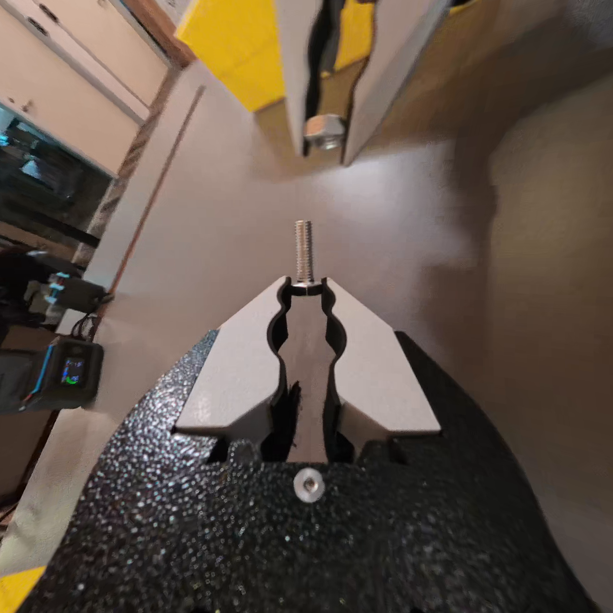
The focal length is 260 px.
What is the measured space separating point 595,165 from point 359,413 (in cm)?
17.5

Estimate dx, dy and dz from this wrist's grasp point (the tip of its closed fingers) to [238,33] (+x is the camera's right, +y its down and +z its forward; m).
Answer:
(-0.069, -0.261, 0.108)

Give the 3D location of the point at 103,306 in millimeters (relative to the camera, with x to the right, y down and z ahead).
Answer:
(-317, -1, 401)

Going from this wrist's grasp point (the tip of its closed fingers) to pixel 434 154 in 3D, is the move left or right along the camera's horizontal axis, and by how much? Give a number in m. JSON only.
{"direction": "right", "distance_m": 0.090}

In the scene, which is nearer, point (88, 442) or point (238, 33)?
point (238, 33)

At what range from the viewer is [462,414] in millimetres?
67

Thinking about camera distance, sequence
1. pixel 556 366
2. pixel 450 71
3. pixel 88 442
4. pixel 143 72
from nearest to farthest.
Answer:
pixel 556 366, pixel 450 71, pixel 88 442, pixel 143 72

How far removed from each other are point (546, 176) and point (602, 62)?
0.075 m

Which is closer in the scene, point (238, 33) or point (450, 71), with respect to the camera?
point (450, 71)

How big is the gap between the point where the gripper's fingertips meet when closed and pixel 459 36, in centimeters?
24.0

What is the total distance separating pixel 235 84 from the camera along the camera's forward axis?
1.042 feet

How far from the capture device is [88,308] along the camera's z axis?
40.1 centimetres

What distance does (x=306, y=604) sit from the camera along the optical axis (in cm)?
3.7

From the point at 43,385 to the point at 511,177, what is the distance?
0.452 metres

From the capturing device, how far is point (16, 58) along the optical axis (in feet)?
8.714

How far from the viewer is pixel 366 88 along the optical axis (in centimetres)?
10.1

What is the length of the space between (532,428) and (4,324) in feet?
5.849

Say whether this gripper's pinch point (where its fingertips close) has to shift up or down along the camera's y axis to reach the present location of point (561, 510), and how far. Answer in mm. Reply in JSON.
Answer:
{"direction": "down", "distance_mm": 92}

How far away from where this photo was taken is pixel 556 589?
41mm

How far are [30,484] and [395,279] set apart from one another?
0.493 m

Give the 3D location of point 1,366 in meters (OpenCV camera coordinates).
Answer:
(-0.352, 0.069, 0.296)

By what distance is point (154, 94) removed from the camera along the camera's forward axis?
3.786 m

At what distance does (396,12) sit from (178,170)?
43.9 cm

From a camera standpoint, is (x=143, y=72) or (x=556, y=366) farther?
(x=143, y=72)

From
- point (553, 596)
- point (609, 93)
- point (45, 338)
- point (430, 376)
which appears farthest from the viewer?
point (45, 338)

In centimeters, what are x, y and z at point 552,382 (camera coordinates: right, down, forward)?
(10.6, 3.3, 11.1)

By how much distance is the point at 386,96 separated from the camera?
4.10 inches
